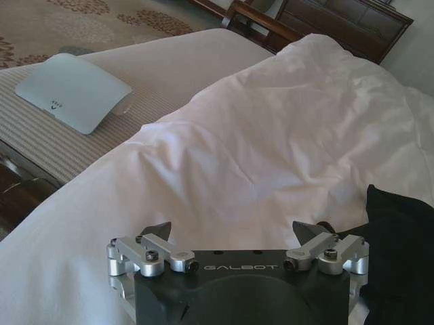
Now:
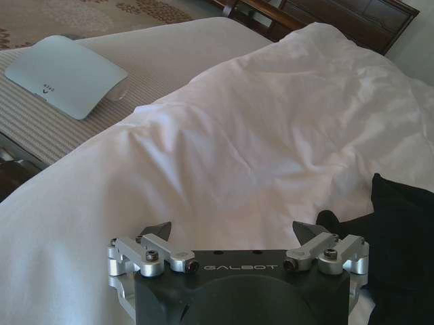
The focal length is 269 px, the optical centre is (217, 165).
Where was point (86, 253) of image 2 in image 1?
[106, 267]
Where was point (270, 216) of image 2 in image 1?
[270, 228]
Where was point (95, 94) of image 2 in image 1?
[101, 109]
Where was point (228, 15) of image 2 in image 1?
[227, 27]
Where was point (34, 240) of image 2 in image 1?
[60, 256]
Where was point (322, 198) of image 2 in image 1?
[319, 209]
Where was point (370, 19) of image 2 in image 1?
[366, 29]
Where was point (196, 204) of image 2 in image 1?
[201, 218]
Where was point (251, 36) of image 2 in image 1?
[250, 47]
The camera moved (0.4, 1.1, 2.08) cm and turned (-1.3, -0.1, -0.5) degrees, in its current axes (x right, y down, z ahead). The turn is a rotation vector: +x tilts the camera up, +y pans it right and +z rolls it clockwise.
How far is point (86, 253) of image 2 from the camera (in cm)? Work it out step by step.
In image 1: (106, 267)
Lens distortion: small
Without the rotation = (106, 267) rotated by (1.3, 0.1, 0.5) degrees = (107, 259)
Shift in x = 107 - 86 = 21 px
Pixels from centre = 107 - 217 = -110 px
Depth = (focal length * move right - pixels from centre * move ahead) / shift = (269 * 0.4 - (-110) * 2.08) / 21 = (107.6 - (-228.8)) / 21 = 336.4 / 21 = 16.0 cm
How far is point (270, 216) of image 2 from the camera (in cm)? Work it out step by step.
In image 1: (270, 228)
Lens distortion: small
Without the rotation = (270, 228) rotated by (1.3, 0.1, 0.5) degrees = (270, 222)
Shift in y = 222 - 216 = 6 px, too small to triangulate
Depth by eye ~ 30.8 cm
